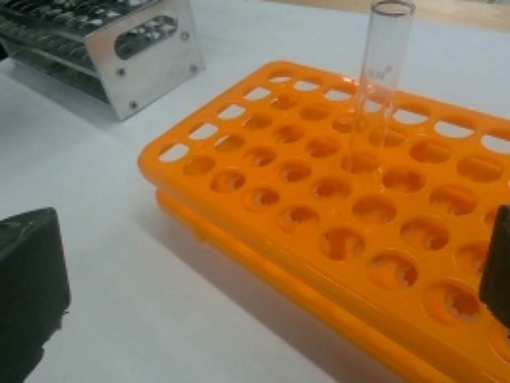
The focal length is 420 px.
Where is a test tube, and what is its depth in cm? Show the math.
Position in the image: (393, 12)
Opposite edges: (360, 82), (394, 88)
Apparent size = sqrt((394 - 360)^2 + (88 - 82)^2) = 35 px
True size ≈ 1.3 cm
Depth = focal length * true size / apparent size = 420 * 1.3 / 35 = 15.6 cm
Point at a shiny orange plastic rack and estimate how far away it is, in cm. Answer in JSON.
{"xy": [358, 229], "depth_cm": 16.9}
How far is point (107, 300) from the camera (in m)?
0.231
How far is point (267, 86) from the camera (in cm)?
26.0
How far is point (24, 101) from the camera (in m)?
0.423
